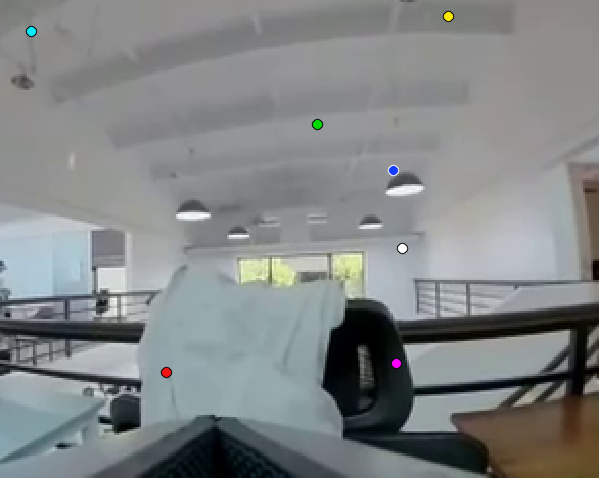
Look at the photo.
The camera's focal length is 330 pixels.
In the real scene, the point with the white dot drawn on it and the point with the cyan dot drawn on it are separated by 23 feet, point to point.
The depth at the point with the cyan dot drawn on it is 7 feet.
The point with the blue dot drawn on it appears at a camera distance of 20 feet.
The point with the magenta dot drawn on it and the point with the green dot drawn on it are 16 feet apart.
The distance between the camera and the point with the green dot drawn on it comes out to 16 feet.
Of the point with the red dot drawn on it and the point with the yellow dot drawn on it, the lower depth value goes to the point with the red dot drawn on it.
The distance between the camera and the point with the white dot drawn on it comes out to 23 feet.
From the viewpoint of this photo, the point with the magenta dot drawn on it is 1 foot away.
